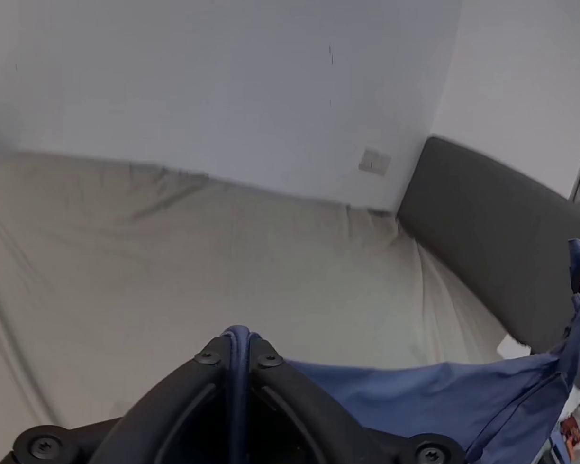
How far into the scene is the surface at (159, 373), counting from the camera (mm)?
343 millimeters.
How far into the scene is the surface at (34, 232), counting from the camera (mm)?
450 millimeters.
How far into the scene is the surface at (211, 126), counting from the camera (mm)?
1012 millimeters.
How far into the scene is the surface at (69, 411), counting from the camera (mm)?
223 millimeters.
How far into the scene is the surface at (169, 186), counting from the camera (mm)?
913 millimeters.
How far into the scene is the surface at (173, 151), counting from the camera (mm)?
1014 millimeters.
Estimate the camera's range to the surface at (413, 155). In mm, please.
1351 millimeters.
